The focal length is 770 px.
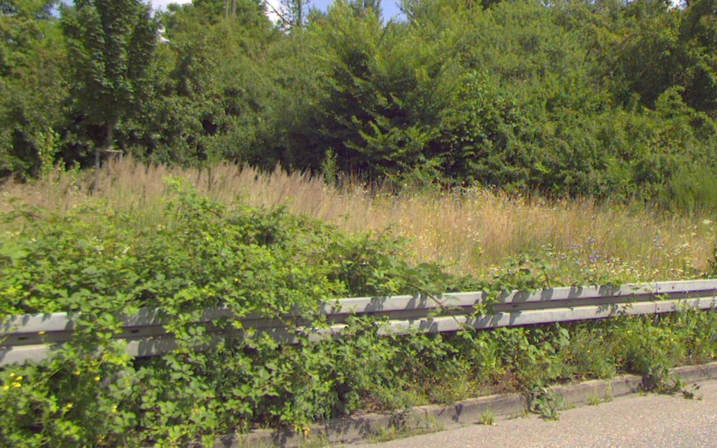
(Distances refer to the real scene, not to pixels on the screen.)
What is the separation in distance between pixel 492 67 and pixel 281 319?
21.3 meters

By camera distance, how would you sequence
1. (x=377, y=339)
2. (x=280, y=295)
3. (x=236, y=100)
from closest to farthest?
(x=280, y=295), (x=377, y=339), (x=236, y=100)

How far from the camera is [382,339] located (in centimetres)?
586

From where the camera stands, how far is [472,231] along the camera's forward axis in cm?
1168

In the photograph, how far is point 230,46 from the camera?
99.6 ft

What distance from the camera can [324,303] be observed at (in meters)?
5.77

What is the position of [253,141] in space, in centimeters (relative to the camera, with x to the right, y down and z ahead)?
(-306, -233, 2261)

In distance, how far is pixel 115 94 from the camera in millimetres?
17155

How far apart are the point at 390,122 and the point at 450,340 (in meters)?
14.7

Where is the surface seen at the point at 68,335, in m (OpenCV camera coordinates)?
(-1.69, 0.63, 4.58)

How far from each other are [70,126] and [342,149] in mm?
7684

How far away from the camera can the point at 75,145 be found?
2191 centimetres

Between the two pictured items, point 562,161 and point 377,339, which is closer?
point 377,339

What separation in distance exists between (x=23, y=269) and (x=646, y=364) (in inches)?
206

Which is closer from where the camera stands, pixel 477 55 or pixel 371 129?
pixel 371 129

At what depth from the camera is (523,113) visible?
2151 cm

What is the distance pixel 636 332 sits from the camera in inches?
287

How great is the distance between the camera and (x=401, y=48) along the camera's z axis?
64.3ft

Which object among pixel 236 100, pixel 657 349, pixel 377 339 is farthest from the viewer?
pixel 236 100

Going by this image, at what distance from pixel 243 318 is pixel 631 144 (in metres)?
16.4

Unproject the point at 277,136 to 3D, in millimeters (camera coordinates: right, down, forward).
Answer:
(-2209, -2324, 21374)

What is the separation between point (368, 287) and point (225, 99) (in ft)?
61.3

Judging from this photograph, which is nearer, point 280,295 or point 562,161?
point 280,295
